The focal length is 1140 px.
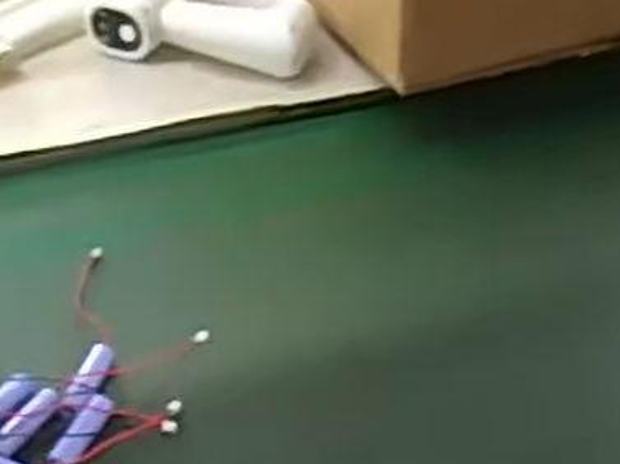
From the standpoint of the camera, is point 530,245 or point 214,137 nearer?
point 214,137

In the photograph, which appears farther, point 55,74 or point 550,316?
point 550,316

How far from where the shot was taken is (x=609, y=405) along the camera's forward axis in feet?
3.356

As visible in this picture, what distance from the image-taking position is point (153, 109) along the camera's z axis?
2.852 feet

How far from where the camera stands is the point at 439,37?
2.708 feet

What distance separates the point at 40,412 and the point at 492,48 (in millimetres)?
429

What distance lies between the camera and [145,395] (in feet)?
2.143

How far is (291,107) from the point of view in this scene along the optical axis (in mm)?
874

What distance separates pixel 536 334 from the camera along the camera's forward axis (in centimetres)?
100.3

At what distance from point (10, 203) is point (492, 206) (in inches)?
15.77

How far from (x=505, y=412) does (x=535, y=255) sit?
140 millimetres

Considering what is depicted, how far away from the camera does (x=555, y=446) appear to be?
1.020 meters

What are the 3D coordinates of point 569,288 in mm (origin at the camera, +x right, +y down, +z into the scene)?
(222, 50, 1002)

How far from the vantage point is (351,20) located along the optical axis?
87.5cm

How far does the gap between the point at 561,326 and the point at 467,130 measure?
20.2 centimetres

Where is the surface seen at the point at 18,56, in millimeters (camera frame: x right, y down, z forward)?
(-233, -140, 899)

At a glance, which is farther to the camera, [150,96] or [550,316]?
[550,316]

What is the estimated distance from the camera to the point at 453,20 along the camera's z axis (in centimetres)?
82.2

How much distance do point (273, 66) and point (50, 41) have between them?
0.185 m

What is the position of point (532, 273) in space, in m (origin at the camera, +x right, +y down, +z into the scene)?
(0.188, 0.036, 0.991)

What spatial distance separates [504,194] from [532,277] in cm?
8.1
